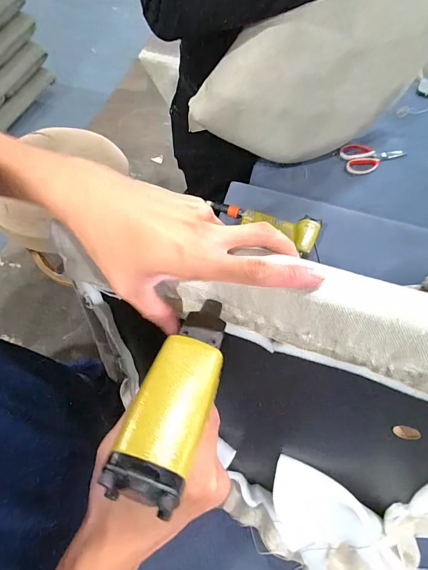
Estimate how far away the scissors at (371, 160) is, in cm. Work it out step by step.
Edge pixels: (341, 148), (403, 156)
Actual span parallel to the image plane ≈ 16.8 cm
Span in the image = √((403 − 341)² + (156 − 148)²) = 63 px
Focal length ≈ 330 px
Depth = focal length × actual span ÷ span in the image = 330 × 16.8 ÷ 63 = 88.0 cm
